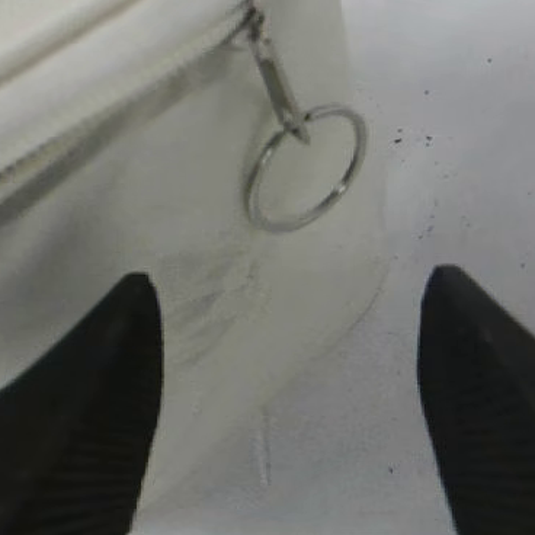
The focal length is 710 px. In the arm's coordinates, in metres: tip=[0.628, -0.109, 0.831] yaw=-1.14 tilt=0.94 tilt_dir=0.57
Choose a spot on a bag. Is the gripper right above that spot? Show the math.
Bag: pixel (83, 79)
Where the gripper would land: (356, 440)
Error right in the image ≈ -0.025 m
Error up in the image ≈ 0.030 m
Image right, in the arm's axes = (cos(yaw), sin(yaw)) = (cos(-1.14), sin(-1.14)) = (0.418, -0.909)
Image up, in the arm's axes = (-sin(yaw), cos(yaw)) = (0.909, 0.418)
Move = error right × image right + error up × image up = -0.025 × (0.418, -0.909) + 0.030 × (0.909, 0.418) = (0.017, 0.035) m
New position = tip + move = (0.628, -0.109) + (0.017, 0.035) = (0.645, -0.074) m
Distance to move = √(0.017² + 0.035²) = 0.039 m
Lined up (within 0.02 m)? 0.039 ≥ 0.02, so no
